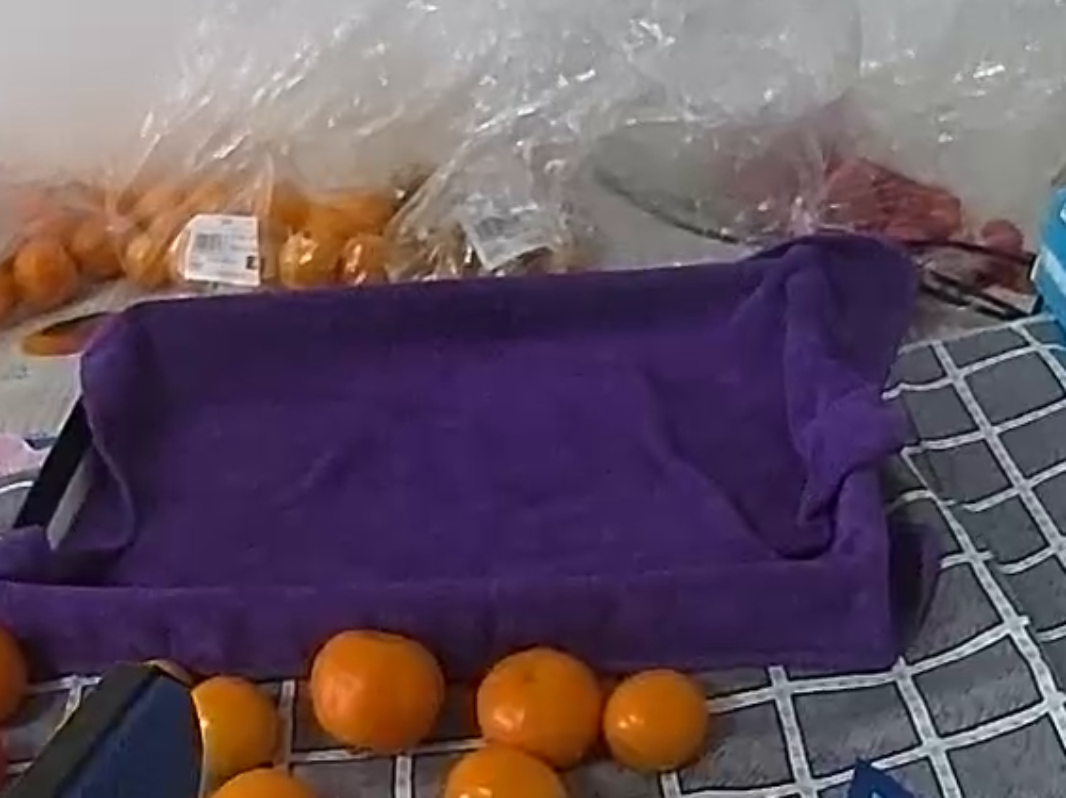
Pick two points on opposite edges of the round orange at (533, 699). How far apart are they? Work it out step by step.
True size: about 3.9 cm
Edges: (482, 679), (598, 725)
Apparent size = sqrt((598 - 482)^2 + (725 - 679)^2) = 125 px
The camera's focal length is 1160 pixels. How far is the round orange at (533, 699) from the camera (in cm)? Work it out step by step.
Distance = focal length * true size / apparent size = 1160 * 3.9 / 125 = 36.2 cm
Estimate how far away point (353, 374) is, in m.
0.530
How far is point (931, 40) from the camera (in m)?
0.662
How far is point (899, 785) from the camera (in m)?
0.341
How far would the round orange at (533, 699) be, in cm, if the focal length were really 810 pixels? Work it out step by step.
Distance = focal length * true size / apparent size = 810 * 3.9 / 125 = 25.3 cm
